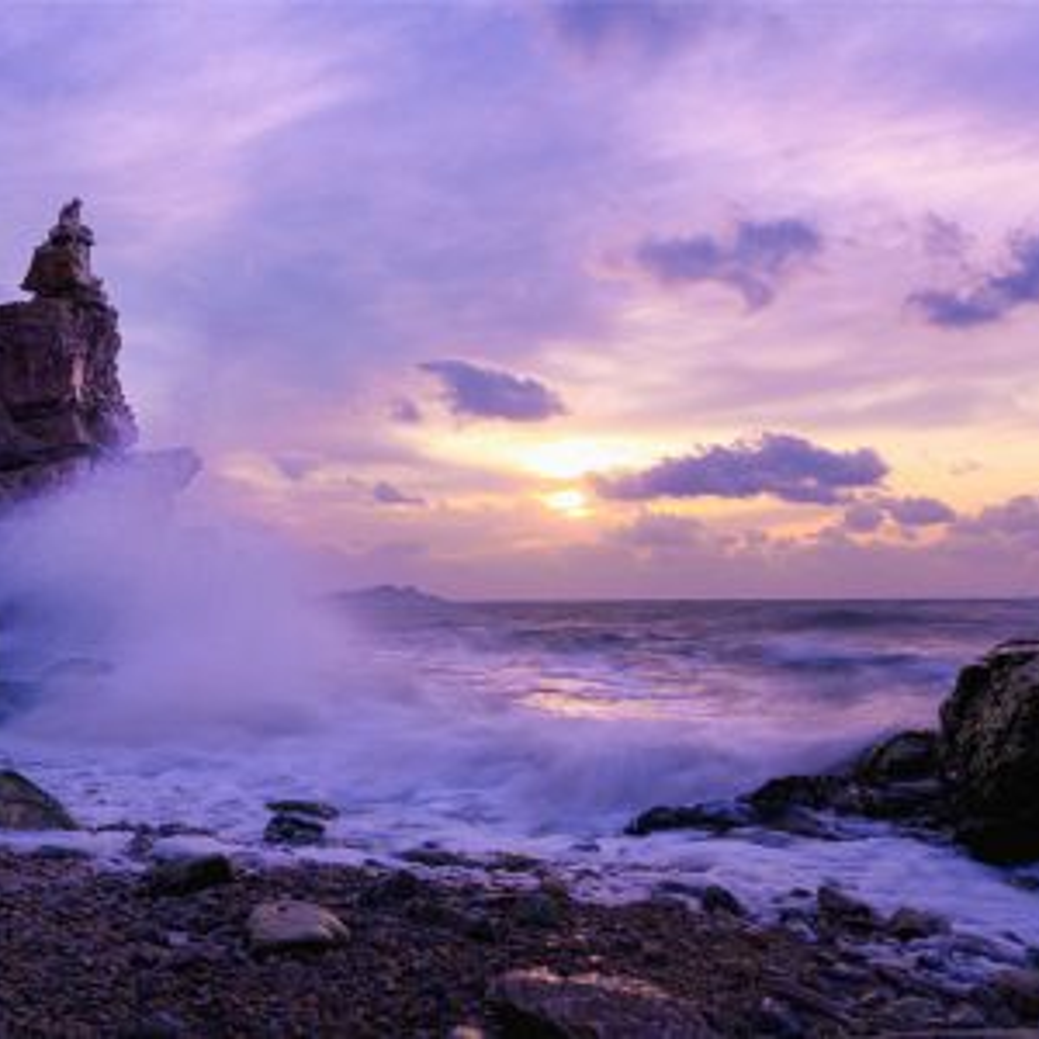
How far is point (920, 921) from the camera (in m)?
5.688
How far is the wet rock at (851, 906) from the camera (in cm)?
589.1
